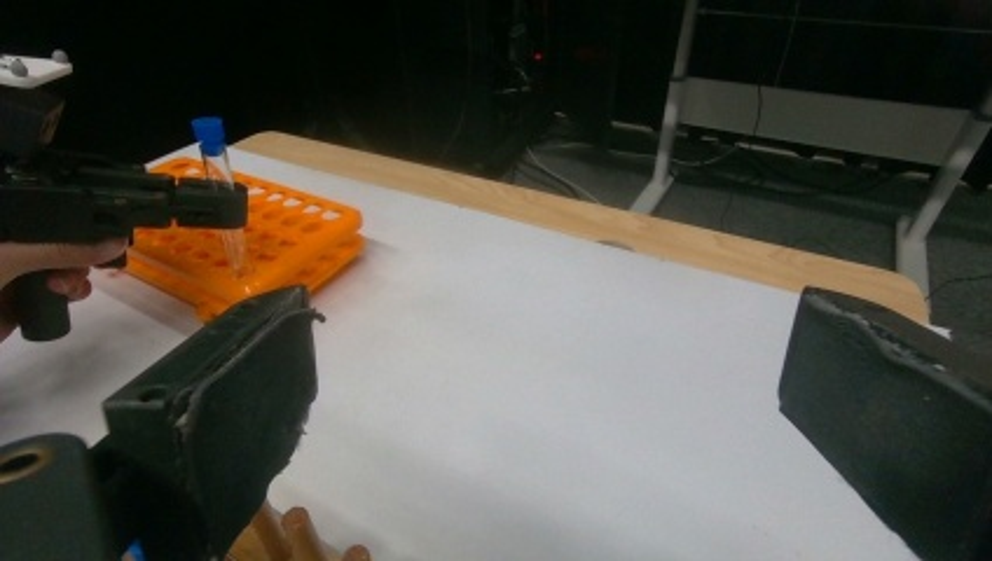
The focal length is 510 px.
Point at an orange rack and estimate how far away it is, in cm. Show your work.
Pixel: (305, 239)
Endpoints: (130, 271), (356, 211)
Size in the image = √((356 - 130)² + (271 - 211)²) = 234 px
Actual size ≈ 18.9 cm
Depth = focal length × actual size / size in the image = 510 × 18.9 / 234 = 41.2 cm
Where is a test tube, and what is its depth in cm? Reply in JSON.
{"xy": [209, 125], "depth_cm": 29.7}
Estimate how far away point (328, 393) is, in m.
0.326
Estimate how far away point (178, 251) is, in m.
0.378
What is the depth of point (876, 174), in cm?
183.1
